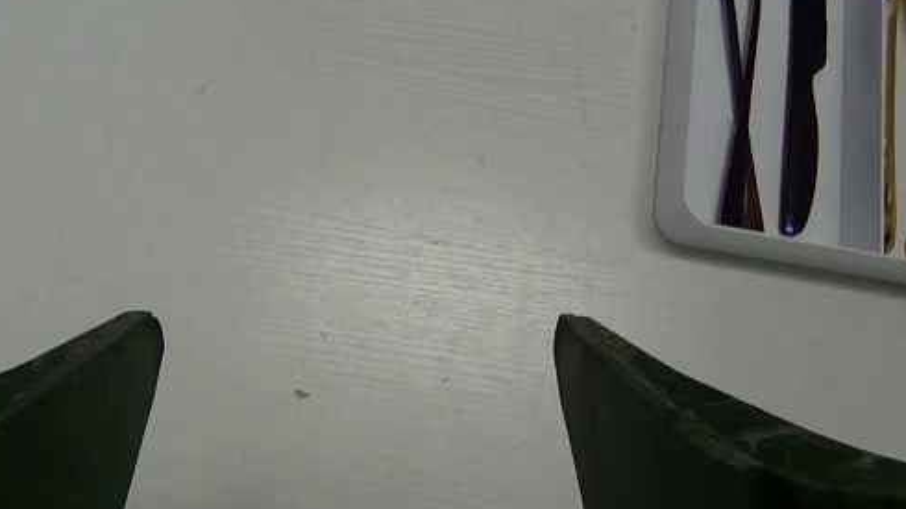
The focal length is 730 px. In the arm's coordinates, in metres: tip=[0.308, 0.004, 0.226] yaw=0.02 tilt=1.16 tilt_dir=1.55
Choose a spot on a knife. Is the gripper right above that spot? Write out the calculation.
Knife: pixel (807, 15)
Spot straight below the gripper: (335, 403)
Gap right in the picture ≈ 0.262 m
Gap up in the picture ≈ 0.216 m
Picture right, in the arm's axes = (cos(yaw), sin(yaw)) = (cos(0.02), sin(0.02)) = (1.000, 0.020)
Picture up, in the arm's axes = (-sin(yaw), cos(yaw)) = (-0.020, 1.000)
Move = gap right × picture right + gap up × picture up = 0.262 × (1.000, 0.020) + 0.216 × (-0.020, 1.000) = (0.258, 0.221) m
Target = tip + move = (0.308, 0.004) + (0.258, 0.221) = (0.566, 0.225) m
Length of the move = √(0.258² + 0.221²) = 0.340 m
Lined up (within 0.02 m)? 0.340 ≥ 0.02, so no
